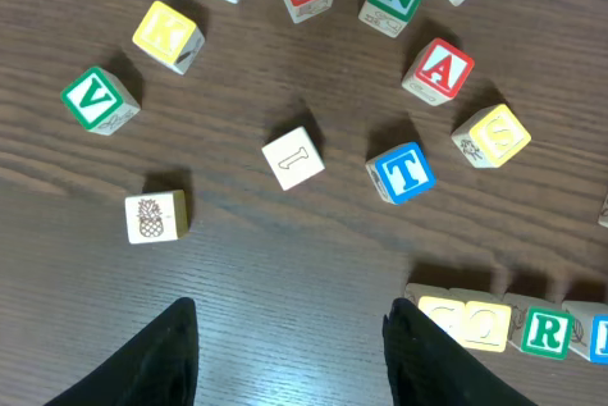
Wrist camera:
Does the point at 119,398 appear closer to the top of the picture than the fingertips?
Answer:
no
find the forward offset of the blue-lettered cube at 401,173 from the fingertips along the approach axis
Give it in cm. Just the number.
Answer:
16.3
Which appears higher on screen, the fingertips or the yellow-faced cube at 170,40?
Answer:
the yellow-faced cube at 170,40
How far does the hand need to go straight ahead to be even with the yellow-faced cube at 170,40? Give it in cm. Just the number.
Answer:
19.6
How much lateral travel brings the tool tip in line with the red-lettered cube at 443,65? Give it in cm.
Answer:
9.7 right
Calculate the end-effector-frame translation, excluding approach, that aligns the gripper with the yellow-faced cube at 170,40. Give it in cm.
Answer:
7.2 left; 3.5 up
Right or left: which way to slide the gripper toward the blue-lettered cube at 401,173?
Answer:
right
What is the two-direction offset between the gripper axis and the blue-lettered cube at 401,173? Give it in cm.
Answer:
7.1 right; 4.1 down
